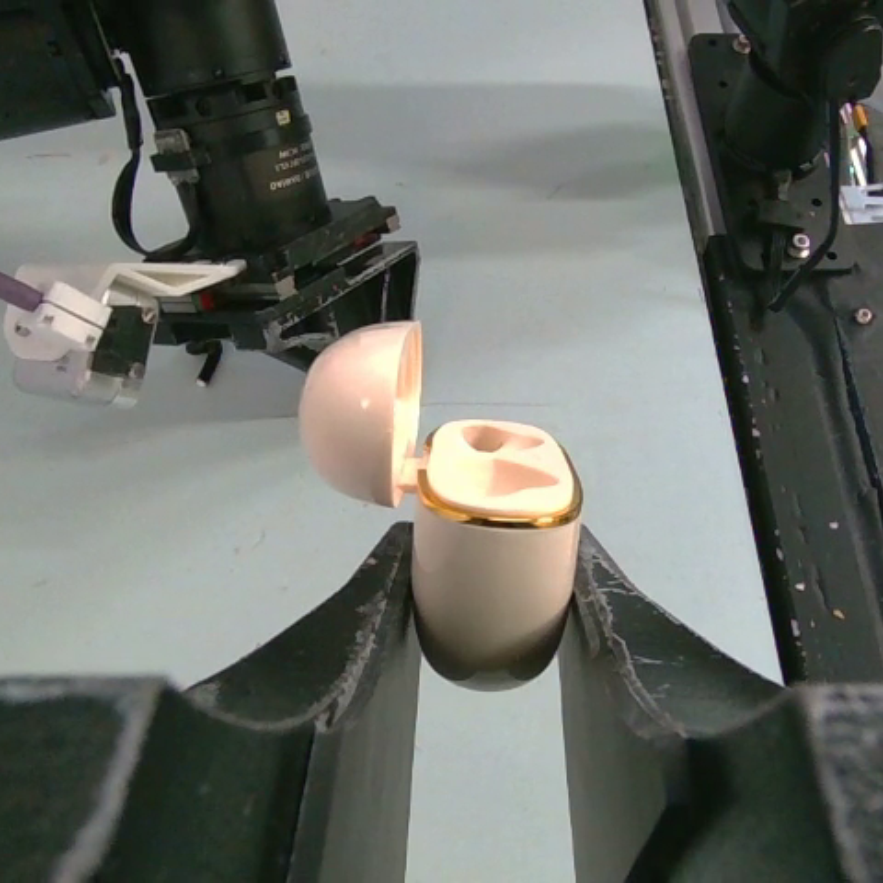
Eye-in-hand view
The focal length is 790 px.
distance gripper fingertips→the cream charging case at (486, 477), in inches? Just the number.
Answer: 1.8
